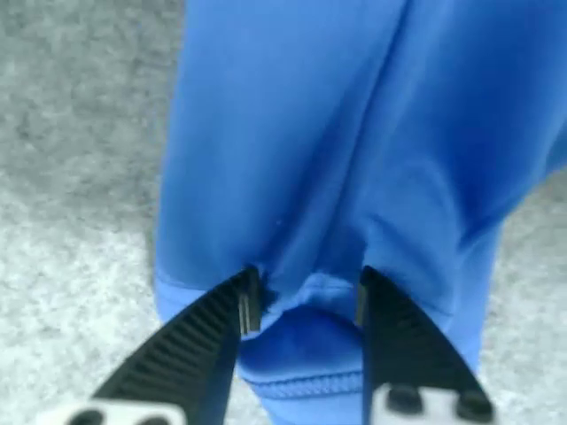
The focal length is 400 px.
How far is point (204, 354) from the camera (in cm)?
9.4
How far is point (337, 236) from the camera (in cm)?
13.6
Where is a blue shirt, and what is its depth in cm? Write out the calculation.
Location: (328, 159)
Endpoints: (158, 212), (508, 212)
Size in the image = 508 - 158 = 350 px
True size: about 11.7 cm
Depth = focal length * true size / size in the image = 400 * 11.7 / 350 = 13.4 cm
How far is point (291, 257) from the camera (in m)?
0.137
